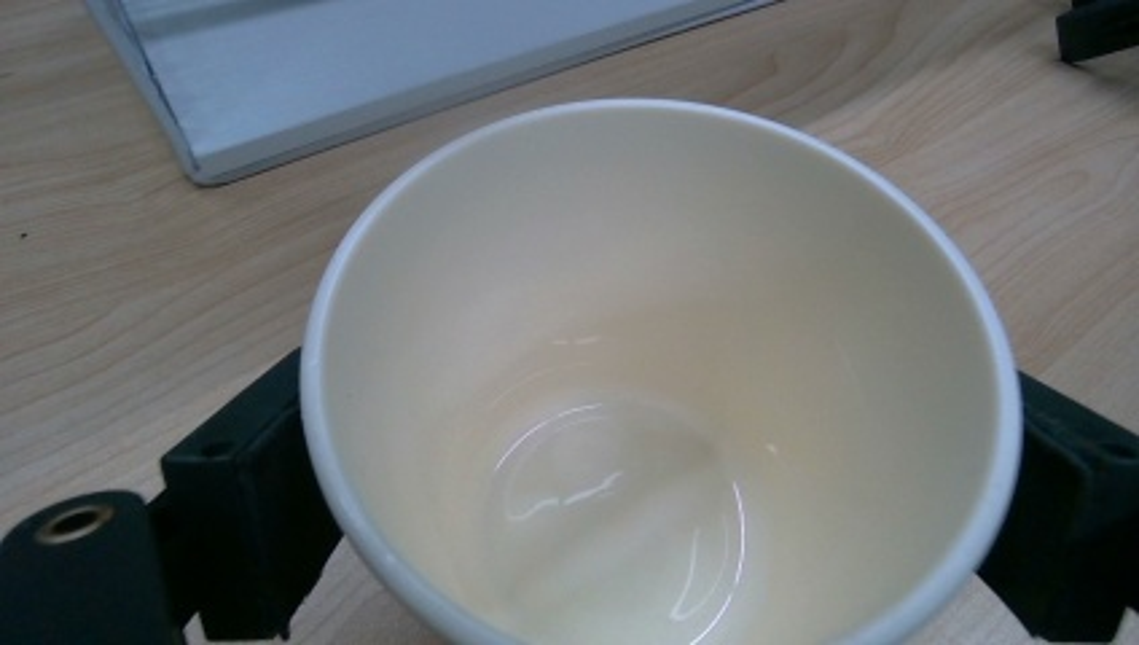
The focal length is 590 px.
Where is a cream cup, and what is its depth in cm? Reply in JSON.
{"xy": [659, 364], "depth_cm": 12.5}
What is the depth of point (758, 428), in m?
0.112
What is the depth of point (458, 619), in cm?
4.8
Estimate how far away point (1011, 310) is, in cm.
19.8
